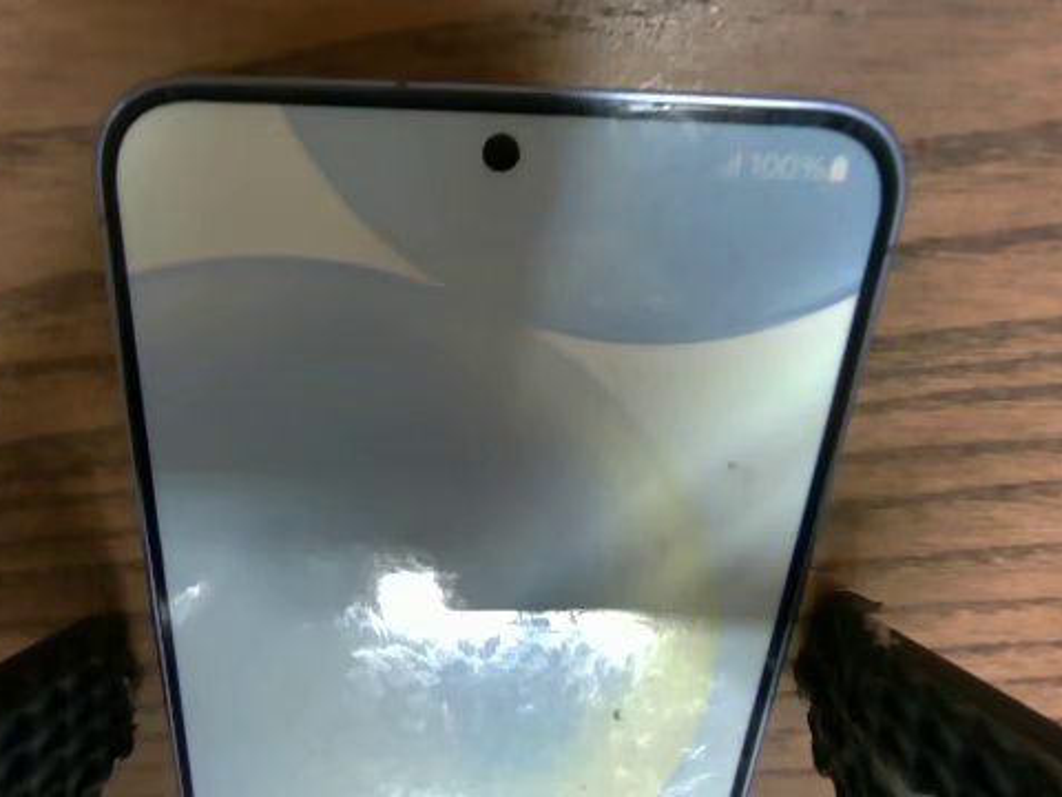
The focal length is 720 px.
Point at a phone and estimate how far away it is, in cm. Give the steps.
Location: (496, 302)
Edges: (133, 438), (839, 438)
Size in pixels = 839 − 133 = 706 px
Physical size ≈ 7.6 cm
Distance from the camera = focal length × physical size / size in pixels = 720 × 7.6 / 706 = 7.8 cm
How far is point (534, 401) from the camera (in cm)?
7.6
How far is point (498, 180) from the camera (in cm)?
6.7
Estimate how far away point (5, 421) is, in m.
0.084
